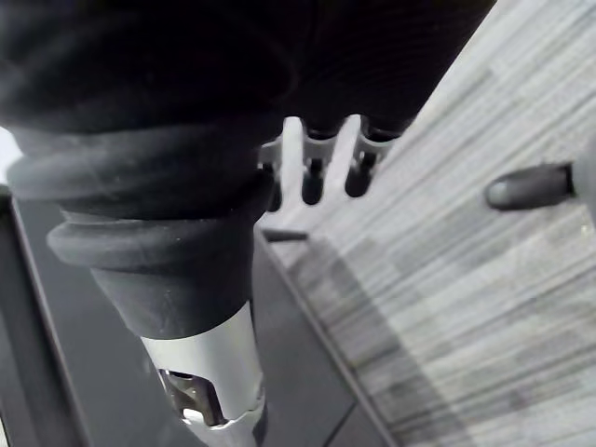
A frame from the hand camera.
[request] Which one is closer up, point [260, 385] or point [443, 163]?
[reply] point [260, 385]
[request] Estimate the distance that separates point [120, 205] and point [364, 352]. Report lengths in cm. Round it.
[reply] 67
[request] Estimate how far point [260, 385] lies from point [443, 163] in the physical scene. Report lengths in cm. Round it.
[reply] 56
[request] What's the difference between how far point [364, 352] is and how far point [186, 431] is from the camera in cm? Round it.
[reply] 40
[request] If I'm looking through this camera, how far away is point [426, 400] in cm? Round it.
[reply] 57
